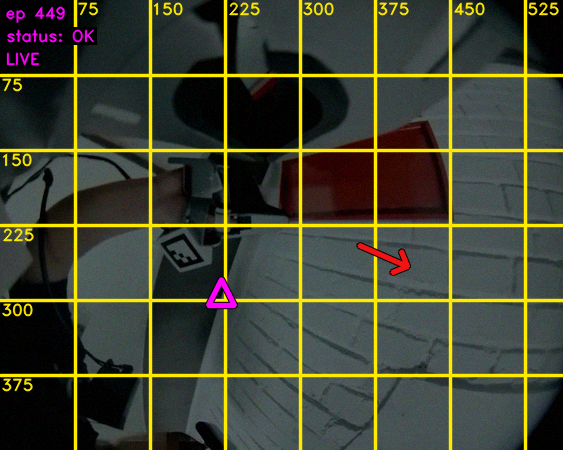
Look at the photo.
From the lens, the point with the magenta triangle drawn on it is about 0.393 m away.
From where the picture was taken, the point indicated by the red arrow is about 0.175 m away.
